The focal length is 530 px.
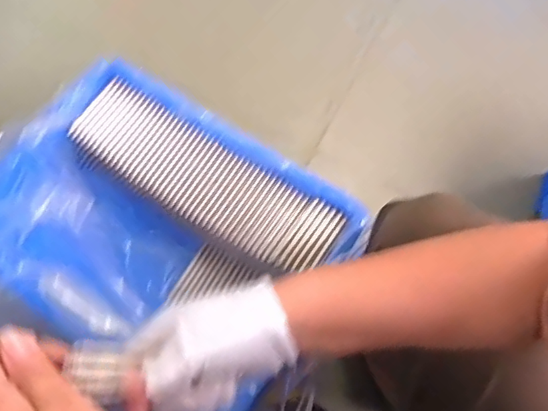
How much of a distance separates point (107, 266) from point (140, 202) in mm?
94

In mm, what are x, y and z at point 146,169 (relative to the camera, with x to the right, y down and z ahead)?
(-164, -46, 676)

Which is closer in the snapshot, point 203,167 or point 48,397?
point 48,397

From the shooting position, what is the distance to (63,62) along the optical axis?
1.543 m

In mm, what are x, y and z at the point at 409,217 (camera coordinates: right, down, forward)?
(127, 11, 503)

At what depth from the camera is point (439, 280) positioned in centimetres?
37.1

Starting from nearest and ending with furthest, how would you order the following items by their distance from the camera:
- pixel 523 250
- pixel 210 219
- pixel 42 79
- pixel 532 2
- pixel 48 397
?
pixel 48 397 → pixel 523 250 → pixel 210 219 → pixel 532 2 → pixel 42 79

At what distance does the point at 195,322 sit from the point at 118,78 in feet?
1.507

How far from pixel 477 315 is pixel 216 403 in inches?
7.54

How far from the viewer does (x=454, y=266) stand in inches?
14.60

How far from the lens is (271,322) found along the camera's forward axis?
0.344 metres

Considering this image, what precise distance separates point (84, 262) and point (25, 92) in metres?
1.075

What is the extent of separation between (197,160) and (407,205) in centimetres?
28.6

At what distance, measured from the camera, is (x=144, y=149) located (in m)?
0.685

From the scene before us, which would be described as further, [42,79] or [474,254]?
[42,79]

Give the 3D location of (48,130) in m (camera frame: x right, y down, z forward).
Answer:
(-0.288, -0.095, 0.671)

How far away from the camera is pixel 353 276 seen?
0.374m

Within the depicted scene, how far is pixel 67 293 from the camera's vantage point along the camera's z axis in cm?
57.3

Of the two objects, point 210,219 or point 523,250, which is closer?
point 523,250

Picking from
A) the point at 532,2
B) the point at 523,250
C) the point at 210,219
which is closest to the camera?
the point at 523,250

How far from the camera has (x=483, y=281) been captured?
14.52 inches

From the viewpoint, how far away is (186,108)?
26.69 inches
